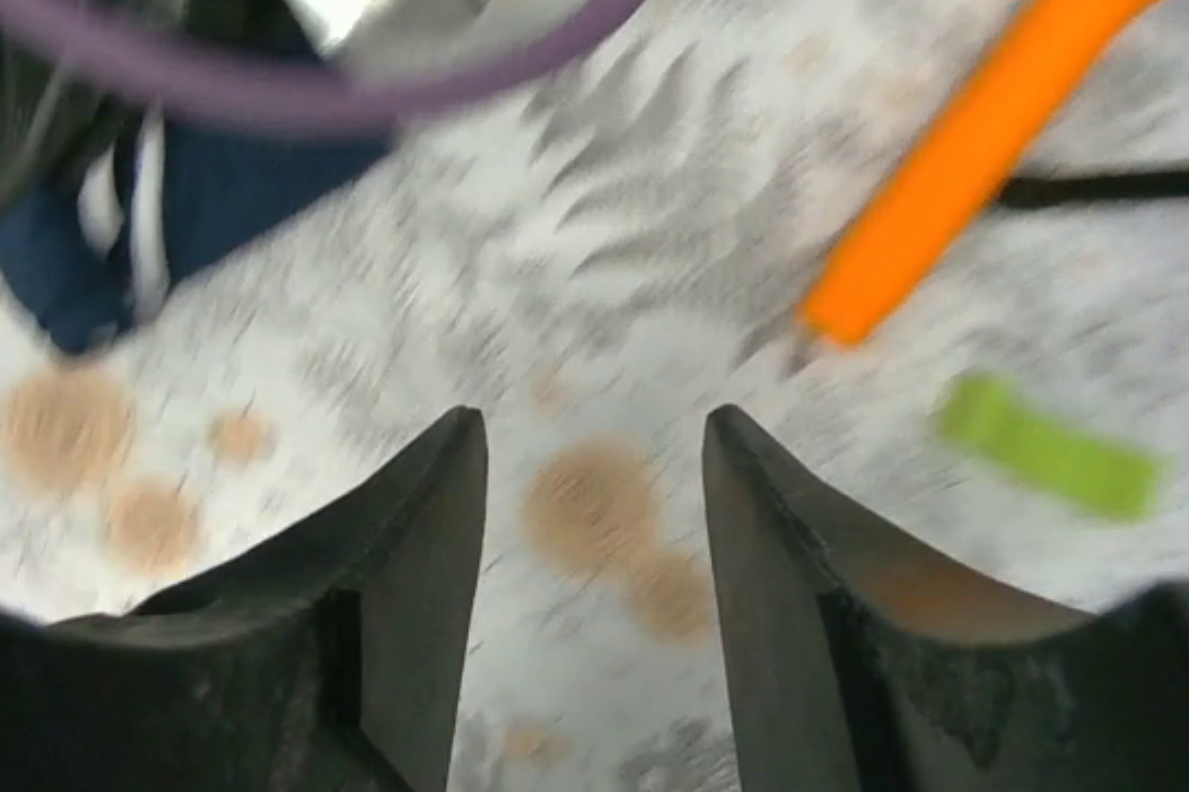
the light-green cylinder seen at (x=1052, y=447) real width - 1.1 in
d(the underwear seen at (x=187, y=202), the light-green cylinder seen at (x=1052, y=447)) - 12.6 in
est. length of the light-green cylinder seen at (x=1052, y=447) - 3.2 in
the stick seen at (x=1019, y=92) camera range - 13.3 in
